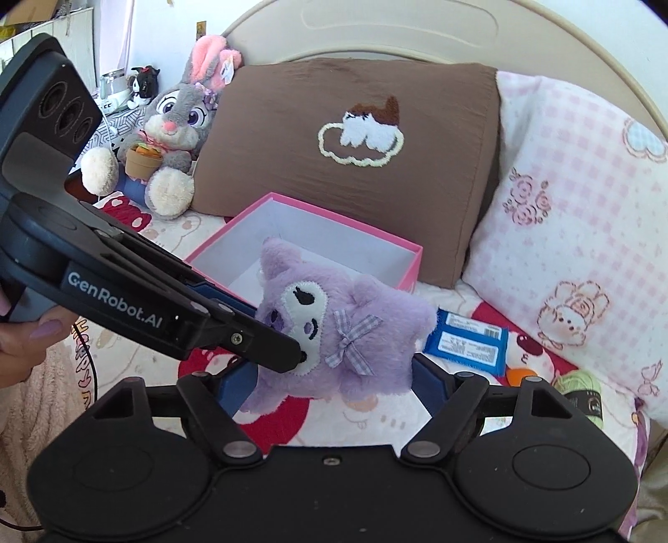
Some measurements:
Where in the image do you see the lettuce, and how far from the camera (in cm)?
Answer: I don't see the lettuce anywhere in the frame.
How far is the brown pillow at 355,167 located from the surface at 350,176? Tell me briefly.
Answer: As the crow flies, the brown pillow at 355,167 to the surface at 350,176 is 1.6 centimeters.
